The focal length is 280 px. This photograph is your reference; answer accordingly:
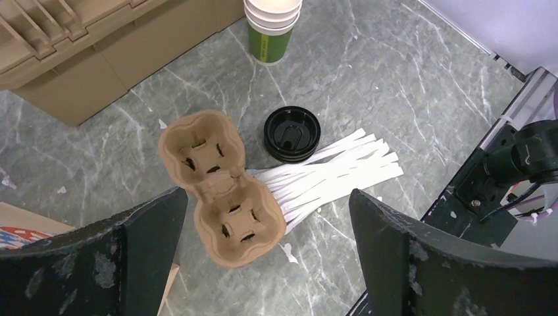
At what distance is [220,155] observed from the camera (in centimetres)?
42.6

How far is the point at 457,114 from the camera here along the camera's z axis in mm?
551

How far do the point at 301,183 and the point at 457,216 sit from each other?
0.277 meters

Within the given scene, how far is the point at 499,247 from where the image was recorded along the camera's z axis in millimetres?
471

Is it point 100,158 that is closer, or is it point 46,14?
point 46,14

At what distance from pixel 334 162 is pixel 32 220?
0.446 m

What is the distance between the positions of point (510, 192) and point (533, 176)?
0.111 metres

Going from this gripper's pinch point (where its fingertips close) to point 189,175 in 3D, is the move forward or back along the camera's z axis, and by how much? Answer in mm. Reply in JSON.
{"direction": "forward", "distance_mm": 246}

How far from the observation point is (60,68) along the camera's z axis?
0.352 metres

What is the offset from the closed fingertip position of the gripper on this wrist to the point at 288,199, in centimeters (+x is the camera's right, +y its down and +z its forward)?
(2.2, 4.5, 30.1)

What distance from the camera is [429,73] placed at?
0.575 m

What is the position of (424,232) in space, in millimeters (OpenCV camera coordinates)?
(46, 23, 89)

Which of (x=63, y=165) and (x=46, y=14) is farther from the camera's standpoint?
(x=63, y=165)

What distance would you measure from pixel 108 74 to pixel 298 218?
0.359m

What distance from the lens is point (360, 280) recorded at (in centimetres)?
43.6

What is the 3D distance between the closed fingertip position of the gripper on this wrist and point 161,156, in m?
0.271

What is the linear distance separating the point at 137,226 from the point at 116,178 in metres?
0.401

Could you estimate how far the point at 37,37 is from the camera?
297mm

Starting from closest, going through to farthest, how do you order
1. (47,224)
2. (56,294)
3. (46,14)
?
(56,294)
(46,14)
(47,224)

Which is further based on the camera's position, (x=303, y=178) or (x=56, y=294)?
(x=303, y=178)

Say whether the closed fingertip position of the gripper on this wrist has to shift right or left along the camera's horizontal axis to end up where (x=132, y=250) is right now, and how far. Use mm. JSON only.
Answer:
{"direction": "left", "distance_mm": 43}

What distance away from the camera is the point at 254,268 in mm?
425

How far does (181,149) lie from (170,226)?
0.306 meters

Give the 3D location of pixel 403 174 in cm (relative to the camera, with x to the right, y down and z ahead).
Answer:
(22.1, 2.5, 49.8)

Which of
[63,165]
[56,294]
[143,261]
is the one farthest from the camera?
[63,165]

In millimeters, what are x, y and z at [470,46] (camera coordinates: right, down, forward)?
(419, -247, 611)

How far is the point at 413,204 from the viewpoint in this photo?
483 millimetres
